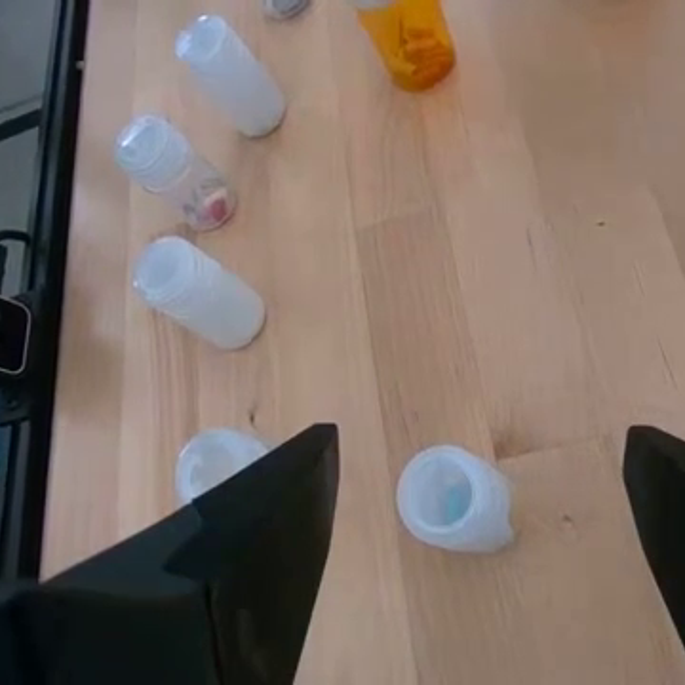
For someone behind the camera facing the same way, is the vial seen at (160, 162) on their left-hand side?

yes

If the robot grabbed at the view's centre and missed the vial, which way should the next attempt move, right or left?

left

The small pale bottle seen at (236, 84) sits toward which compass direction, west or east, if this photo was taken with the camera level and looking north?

west

